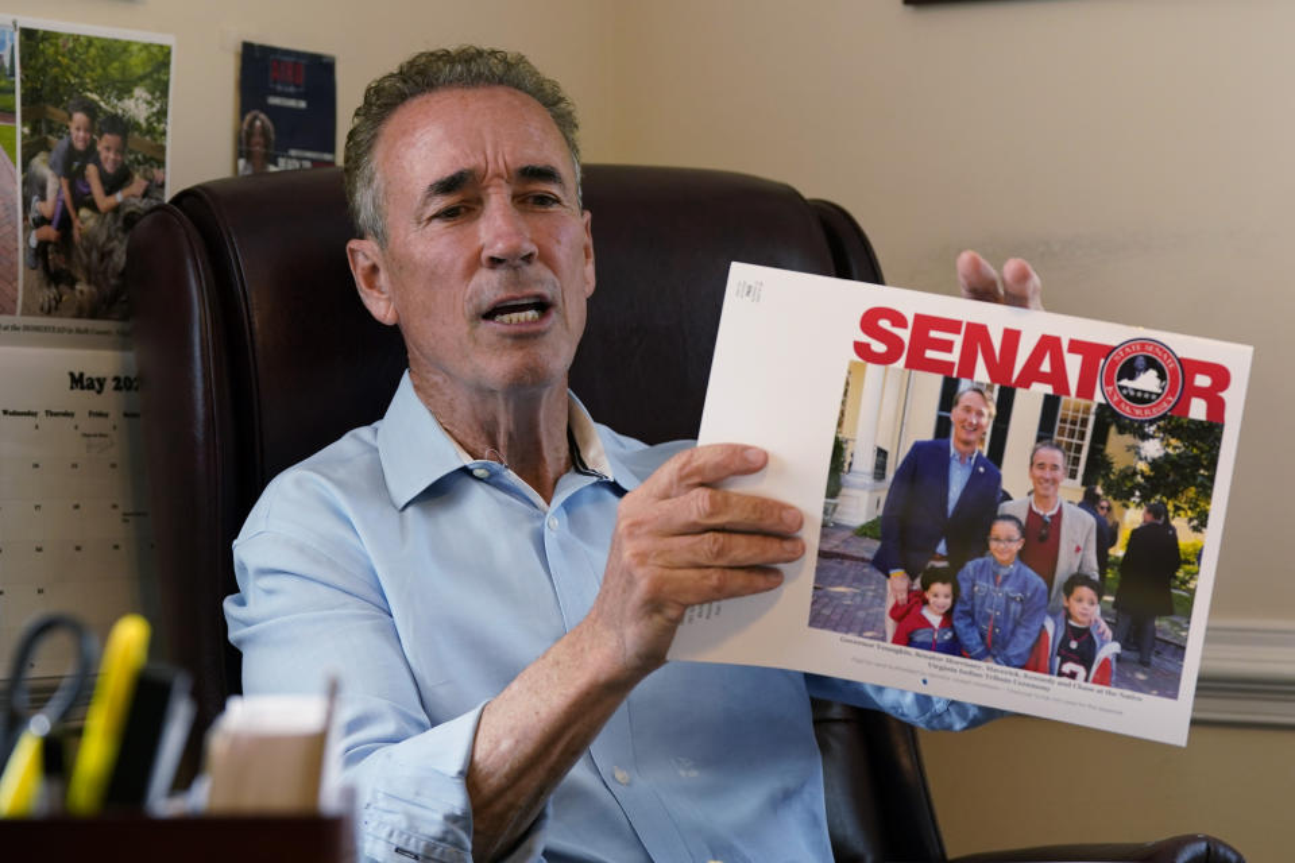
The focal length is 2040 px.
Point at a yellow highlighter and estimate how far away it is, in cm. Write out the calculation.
Location: (108, 713)
Opposite edges: (80, 813), (135, 615)
Size in pixels = sqrt((135 - 80)^2 + (813 - 615)^2) = 205 px
Real size: about 11.0 cm
Depth = focal length * real size / size in pixels = 2040 * 11.0 / 205 = 109.5 cm
